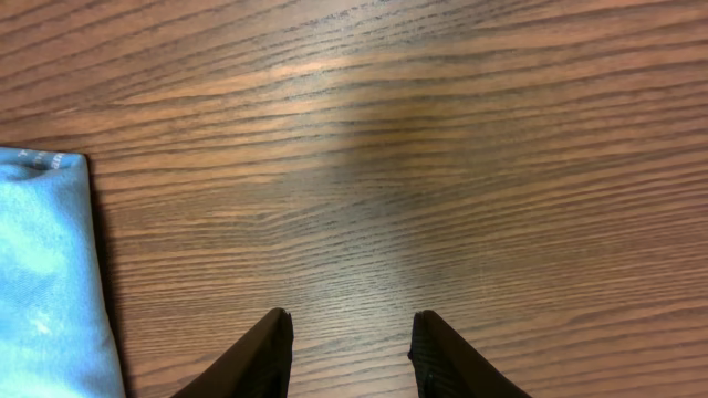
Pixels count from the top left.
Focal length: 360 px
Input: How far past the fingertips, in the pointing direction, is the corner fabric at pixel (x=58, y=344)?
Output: The corner fabric: 9cm.
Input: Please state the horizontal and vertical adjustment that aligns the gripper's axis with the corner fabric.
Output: The offset is 18cm left and 10cm down.
